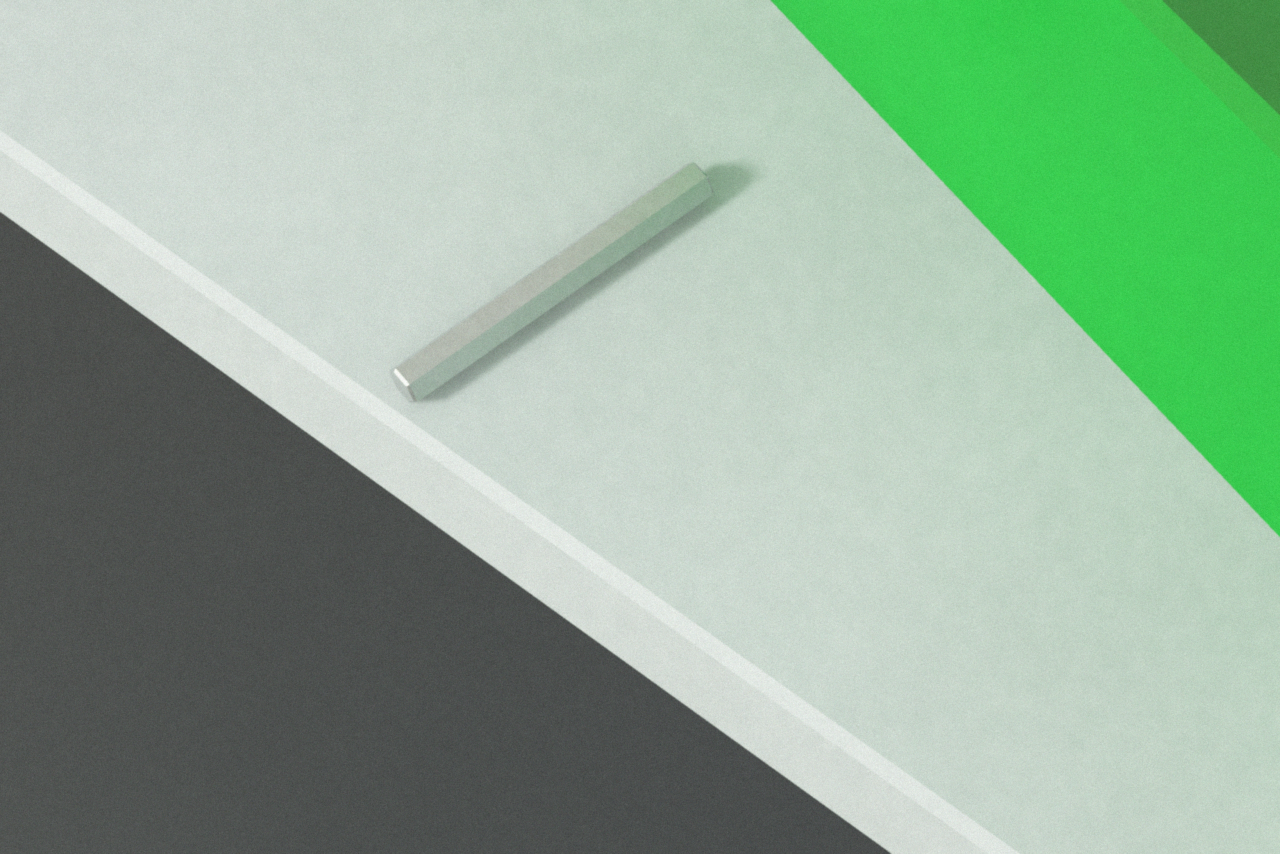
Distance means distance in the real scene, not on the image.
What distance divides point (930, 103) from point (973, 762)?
0.101 metres

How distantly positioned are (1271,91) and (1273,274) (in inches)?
3.20

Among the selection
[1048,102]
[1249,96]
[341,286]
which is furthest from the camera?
[341,286]

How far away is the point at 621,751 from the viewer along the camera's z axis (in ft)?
3.805

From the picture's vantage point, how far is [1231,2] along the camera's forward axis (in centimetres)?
44.7

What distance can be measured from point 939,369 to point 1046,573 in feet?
0.119

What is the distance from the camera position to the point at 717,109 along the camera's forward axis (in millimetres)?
441

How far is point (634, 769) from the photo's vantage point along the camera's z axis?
1156mm

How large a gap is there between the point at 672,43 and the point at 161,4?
8.2cm

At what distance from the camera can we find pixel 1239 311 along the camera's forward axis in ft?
1.246

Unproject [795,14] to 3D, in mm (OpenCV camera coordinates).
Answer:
(25, -66, 445)

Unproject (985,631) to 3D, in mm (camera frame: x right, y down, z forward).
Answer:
(50, 29, 401)

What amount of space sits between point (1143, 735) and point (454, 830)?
77.4 centimetres

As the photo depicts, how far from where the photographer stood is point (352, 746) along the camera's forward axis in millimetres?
1160

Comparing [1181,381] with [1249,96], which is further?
[1181,381]

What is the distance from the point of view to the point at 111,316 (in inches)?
49.24

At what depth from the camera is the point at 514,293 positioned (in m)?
0.419

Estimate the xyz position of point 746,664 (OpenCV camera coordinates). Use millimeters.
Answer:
(15, 34, 400)

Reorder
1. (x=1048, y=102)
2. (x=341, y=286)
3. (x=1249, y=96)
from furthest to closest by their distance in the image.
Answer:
(x=341, y=286), (x=1048, y=102), (x=1249, y=96)

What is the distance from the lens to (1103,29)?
36.7 centimetres

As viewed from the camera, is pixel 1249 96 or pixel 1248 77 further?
pixel 1248 77

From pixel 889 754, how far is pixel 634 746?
0.773 meters
